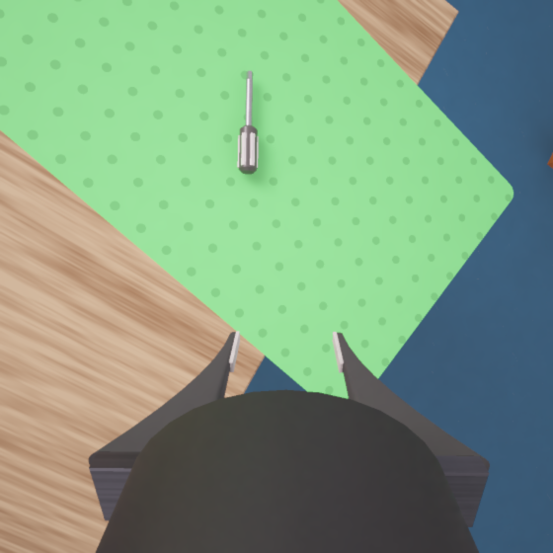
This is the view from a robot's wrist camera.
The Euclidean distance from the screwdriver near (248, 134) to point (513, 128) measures fifty-two inches.
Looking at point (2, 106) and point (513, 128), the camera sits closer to point (2, 106).
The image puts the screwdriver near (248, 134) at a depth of sixteen inches.
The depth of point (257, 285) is sixteen inches.
